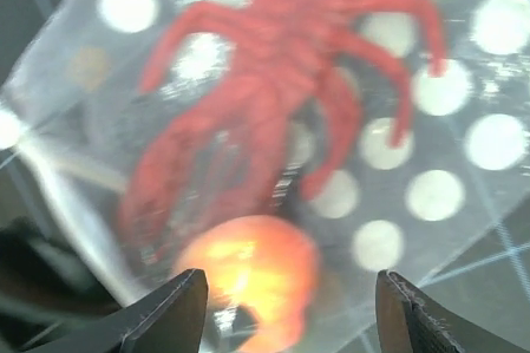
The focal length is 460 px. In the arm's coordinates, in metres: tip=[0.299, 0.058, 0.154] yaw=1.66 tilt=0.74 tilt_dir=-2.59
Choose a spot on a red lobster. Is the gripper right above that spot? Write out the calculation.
Red lobster: pixel (288, 36)
Spot straight below the gripper: (382, 208)
Offset right in the image ≈ -0.057 m
Offset up in the image ≈ 0.100 m
Image right, in the arm's axes = (cos(yaw), sin(yaw)) = (cos(1.66), sin(1.66)) = (-0.089, 0.996)
Image up, in the arm's axes = (-sin(yaw), cos(yaw)) = (-0.996, -0.089)
Move = offset right · image right + offset up · image up = -0.057 · (-0.089, 0.996) + 0.100 · (-0.996, -0.089) = (-0.095, -0.066) m
Target = tip + move = (0.299, 0.058) + (-0.095, -0.066) = (0.204, -0.008) m
Length of the move = √((-0.095)² + (-0.066)²) = 0.116 m
Lined up (within 0.02 m)? 0.116 ≥ 0.02, so no
